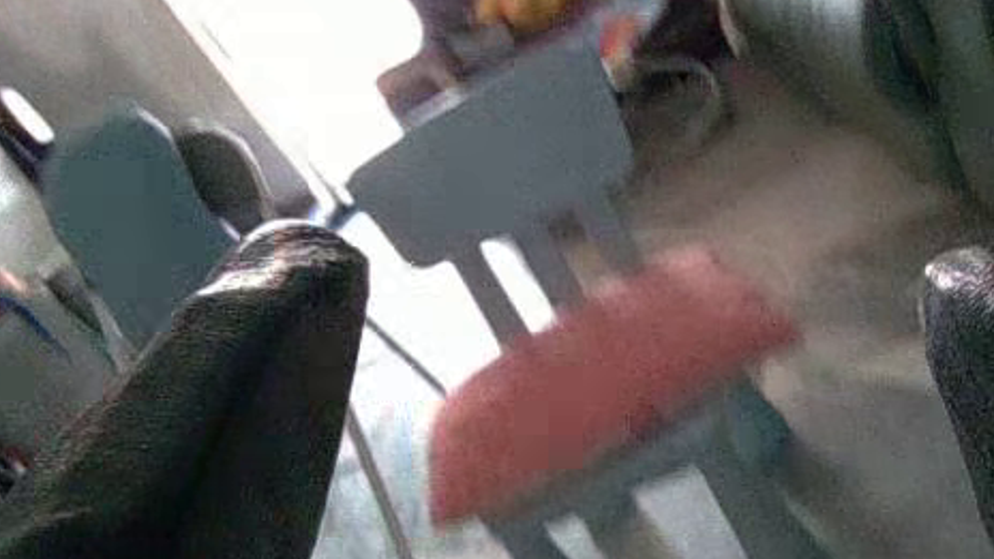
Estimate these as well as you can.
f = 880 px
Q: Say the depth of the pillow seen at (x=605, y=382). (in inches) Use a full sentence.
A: The pillow seen at (x=605, y=382) appears at a camera distance of 35.8 in.
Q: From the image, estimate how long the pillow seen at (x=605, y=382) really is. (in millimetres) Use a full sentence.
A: From one end to the other, the pillow seen at (x=605, y=382) is roughly 405 mm.
